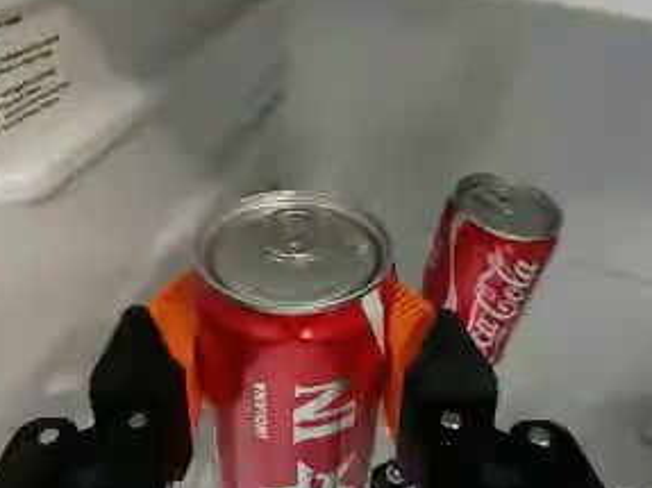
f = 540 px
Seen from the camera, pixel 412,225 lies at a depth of 45.2 centimeters.
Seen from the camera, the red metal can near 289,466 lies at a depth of 15.9 centimeters.
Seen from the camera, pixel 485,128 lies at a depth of 39.0 centimeters.
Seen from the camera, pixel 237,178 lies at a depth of 33.4 centimeters.
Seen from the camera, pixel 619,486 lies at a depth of 48.7 centimeters.
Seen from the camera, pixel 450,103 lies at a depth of 38.5 centimeters.
